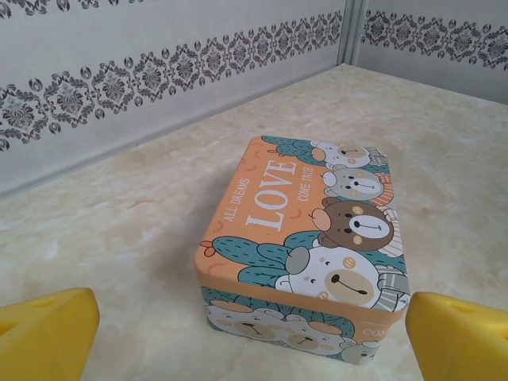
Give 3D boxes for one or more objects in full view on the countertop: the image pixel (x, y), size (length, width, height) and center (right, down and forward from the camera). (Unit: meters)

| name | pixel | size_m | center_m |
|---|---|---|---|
| orange tin box | [302, 249] | [0.167, 0.125, 0.073] | [0.041, 0.035, 0.260] |

